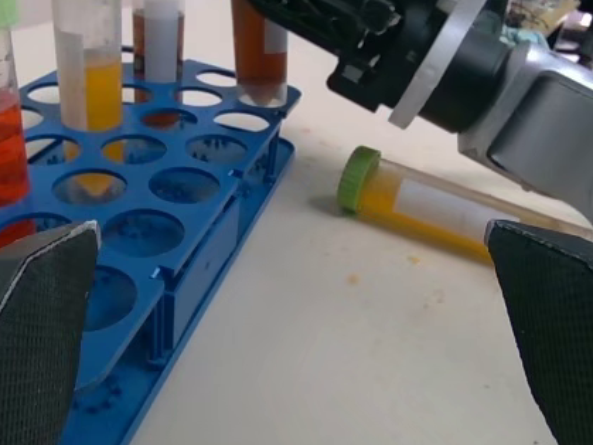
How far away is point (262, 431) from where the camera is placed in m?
0.183

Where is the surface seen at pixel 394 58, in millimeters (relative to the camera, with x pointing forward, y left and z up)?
(251, -43, 74)

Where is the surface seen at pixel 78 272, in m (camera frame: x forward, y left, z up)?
(0.087, 0.035, -0.008)

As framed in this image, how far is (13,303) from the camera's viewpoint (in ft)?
0.214

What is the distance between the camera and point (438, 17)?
0.245 meters

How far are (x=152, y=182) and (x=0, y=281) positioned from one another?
6.09 inches

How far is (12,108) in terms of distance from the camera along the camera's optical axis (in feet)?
0.584

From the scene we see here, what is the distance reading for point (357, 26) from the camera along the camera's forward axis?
24.7 centimetres

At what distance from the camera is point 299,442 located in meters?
0.182

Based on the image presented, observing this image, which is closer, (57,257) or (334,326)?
(57,257)

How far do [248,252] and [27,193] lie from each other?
0.102m

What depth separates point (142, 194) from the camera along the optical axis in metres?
0.206

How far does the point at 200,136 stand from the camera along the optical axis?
25.4cm

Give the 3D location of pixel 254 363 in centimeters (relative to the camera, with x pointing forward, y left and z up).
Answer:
(20.6, 1.6, -5.1)

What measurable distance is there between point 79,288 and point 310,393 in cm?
12.7

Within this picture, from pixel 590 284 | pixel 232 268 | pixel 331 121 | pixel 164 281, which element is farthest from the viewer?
pixel 331 121

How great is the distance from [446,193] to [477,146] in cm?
2.6

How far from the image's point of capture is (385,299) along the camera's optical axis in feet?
0.810

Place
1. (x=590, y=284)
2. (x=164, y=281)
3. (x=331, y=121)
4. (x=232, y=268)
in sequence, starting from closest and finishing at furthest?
1. (x=590, y=284)
2. (x=164, y=281)
3. (x=232, y=268)
4. (x=331, y=121)

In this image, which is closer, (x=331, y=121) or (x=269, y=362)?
(x=269, y=362)

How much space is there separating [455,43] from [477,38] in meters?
0.017

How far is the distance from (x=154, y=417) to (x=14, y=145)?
104 mm

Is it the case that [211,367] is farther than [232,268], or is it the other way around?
[232,268]
